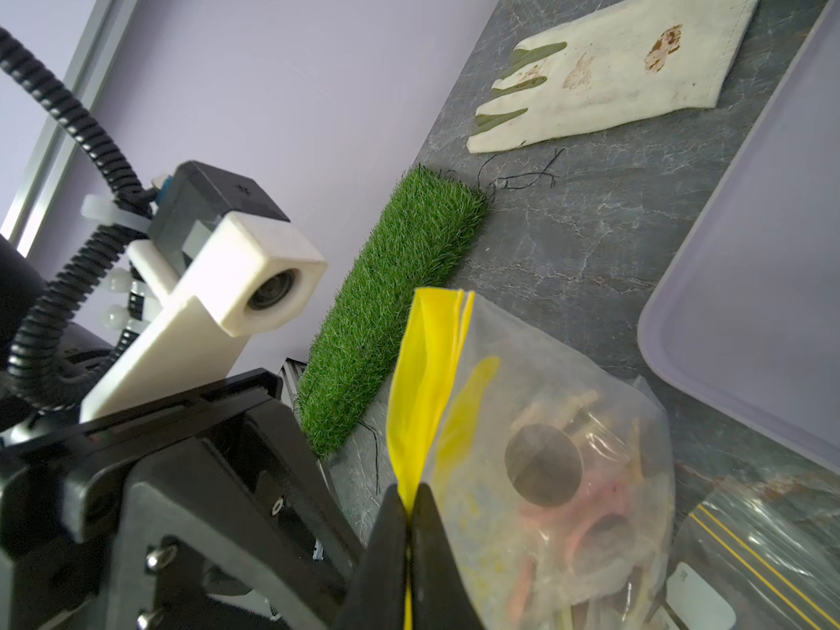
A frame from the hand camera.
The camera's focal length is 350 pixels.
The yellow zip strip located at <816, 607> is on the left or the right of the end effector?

I'm going with right.

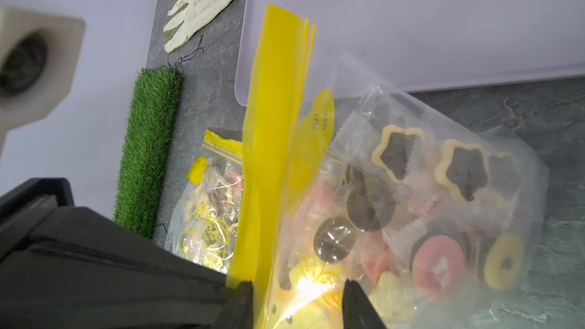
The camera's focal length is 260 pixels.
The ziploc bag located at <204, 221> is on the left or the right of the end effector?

I'm going with left.

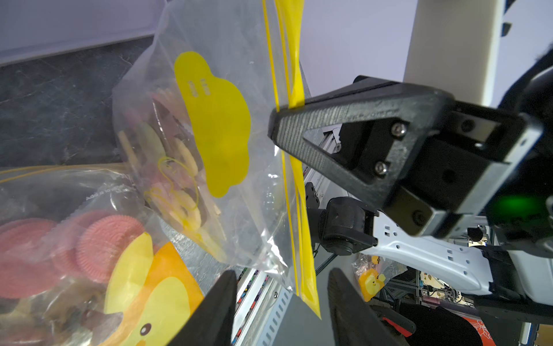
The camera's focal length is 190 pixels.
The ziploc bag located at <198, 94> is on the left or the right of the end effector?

I'm going with left.

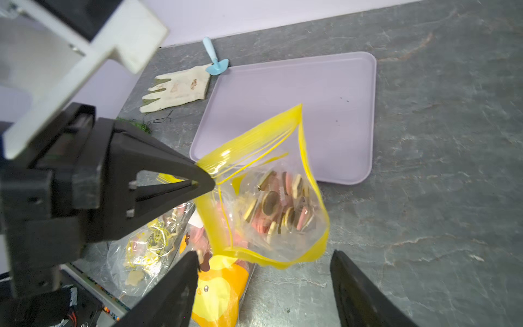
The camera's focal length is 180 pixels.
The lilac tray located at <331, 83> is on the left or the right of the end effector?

I'm going with right.

